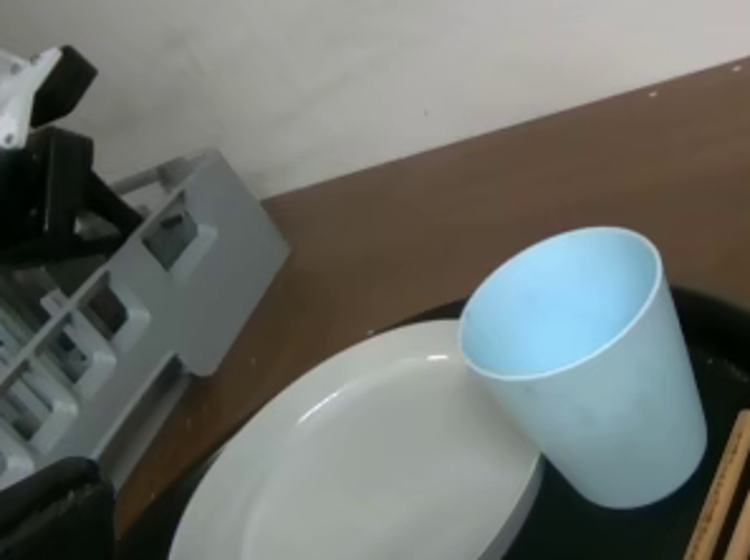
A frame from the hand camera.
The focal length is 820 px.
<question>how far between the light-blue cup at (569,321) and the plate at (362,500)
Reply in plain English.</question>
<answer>The light-blue cup at (569,321) and the plate at (362,500) are 135 millimetres apart.</answer>
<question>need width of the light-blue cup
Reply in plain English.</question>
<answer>The span of the light-blue cup from edge to edge is 67 millimetres.</answer>
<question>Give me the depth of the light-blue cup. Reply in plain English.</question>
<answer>Seen from the camera, the light-blue cup lies at a depth of 326 millimetres.</answer>
